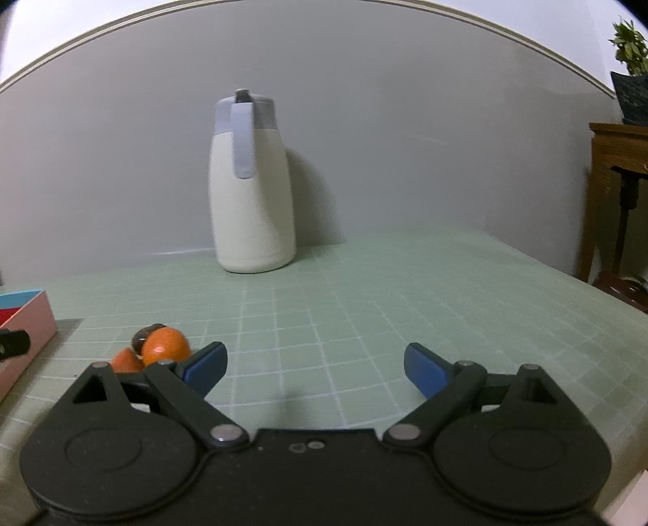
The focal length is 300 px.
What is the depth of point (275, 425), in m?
0.179
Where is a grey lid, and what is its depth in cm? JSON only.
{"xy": [264, 104], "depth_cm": 38.3}
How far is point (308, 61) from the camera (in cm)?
46.7
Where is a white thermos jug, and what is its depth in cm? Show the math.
Position in the image: (253, 219)
Edges: (209, 184), (289, 177)
Apparent span = √((289 - 209)² + (184 - 177)²) = 80 px
True span ≈ 12.0 cm
Depth = focal length × true span / apparent span = 300 × 12.0 / 80 = 45.0 cm
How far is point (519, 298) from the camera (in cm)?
31.8
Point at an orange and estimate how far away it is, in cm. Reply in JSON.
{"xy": [165, 342], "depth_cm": 20.9}
